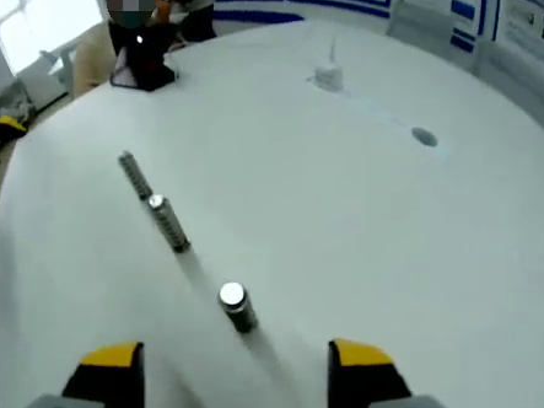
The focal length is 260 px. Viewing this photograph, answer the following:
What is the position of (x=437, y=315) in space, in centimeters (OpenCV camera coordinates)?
(13.2, 8.1, 15.6)

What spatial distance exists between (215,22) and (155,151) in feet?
12.904

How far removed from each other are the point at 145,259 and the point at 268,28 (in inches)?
33.18

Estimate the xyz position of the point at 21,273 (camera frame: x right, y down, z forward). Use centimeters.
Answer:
(-28.4, 7.5, 18.2)

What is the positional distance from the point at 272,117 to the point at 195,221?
0.596 ft

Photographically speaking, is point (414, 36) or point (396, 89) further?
point (414, 36)

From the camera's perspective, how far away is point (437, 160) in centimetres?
26.9

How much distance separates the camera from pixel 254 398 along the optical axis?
0.128m

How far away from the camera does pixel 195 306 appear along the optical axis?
170 millimetres

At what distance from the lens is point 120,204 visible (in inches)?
9.46

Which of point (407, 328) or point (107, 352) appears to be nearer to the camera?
point (107, 352)

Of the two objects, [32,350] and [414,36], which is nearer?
[32,350]

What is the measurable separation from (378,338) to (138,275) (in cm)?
19.3

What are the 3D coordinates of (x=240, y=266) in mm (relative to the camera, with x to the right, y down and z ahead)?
(-24, 47, 192)

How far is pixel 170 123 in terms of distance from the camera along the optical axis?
339 mm

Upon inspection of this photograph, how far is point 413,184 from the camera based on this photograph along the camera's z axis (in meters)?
0.242

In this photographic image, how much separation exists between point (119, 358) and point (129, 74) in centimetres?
59.1

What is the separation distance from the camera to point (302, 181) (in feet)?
0.814

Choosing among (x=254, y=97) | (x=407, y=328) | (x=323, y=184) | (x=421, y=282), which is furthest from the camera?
(x=254, y=97)

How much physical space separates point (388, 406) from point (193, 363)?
0.444 ft

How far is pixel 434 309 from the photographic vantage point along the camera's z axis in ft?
0.522

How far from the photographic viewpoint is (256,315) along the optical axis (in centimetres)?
16.6

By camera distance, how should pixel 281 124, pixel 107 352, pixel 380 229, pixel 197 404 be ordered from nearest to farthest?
1. pixel 107 352
2. pixel 197 404
3. pixel 380 229
4. pixel 281 124
